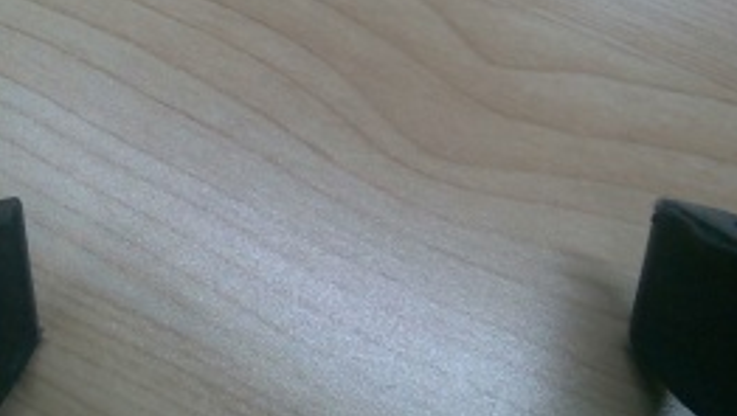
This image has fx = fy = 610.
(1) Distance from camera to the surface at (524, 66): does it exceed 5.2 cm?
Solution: Yes
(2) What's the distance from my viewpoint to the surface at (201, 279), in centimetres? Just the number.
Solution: 9.8
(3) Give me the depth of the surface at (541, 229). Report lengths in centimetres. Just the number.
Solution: 11.1
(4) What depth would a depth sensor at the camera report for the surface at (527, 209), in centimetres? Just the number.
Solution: 11.2
